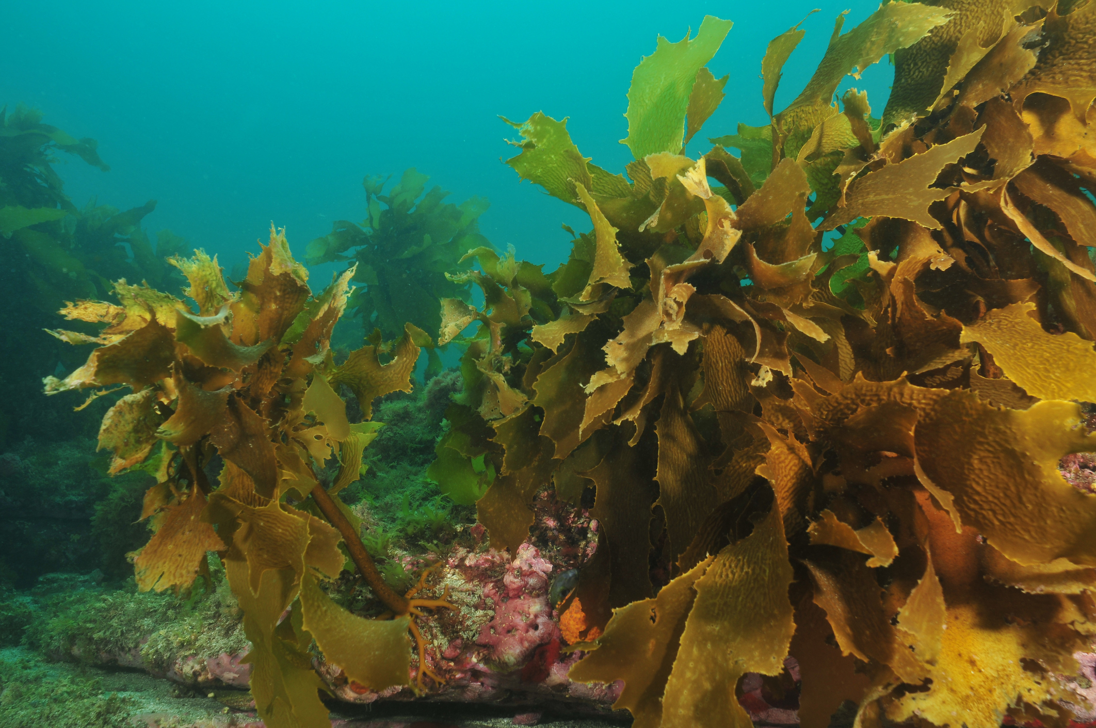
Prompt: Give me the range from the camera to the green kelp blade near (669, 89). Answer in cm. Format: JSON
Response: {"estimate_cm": 71.9}

